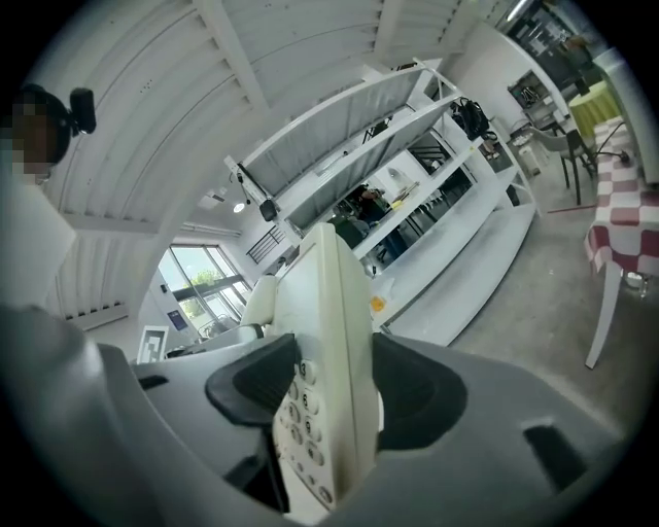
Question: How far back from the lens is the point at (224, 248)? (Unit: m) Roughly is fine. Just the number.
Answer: 6.36

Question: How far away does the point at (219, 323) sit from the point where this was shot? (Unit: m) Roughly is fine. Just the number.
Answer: 3.16

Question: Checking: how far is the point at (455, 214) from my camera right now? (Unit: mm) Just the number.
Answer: 1157

